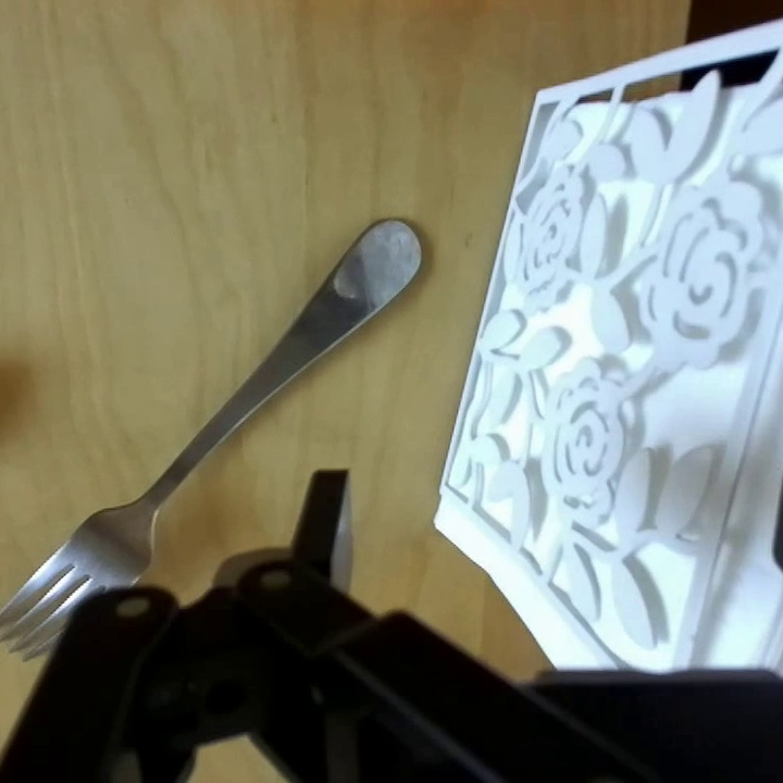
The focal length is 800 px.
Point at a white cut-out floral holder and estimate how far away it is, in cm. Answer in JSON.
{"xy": [759, 226], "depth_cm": 16.1}
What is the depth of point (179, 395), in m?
0.283
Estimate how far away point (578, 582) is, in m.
0.216
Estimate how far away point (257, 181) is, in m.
0.271
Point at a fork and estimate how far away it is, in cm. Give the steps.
Position in the image: (97, 563)
Endpoints: (12, 651), (415, 235)
Size in pixels = sqrt((415 - 12)^2 + (651 - 235)^2) = 579 px
Real size ≈ 20.9 cm
Depth = focal length * real size / size in pixels = 800 * 20.9 / 579 = 28.9 cm
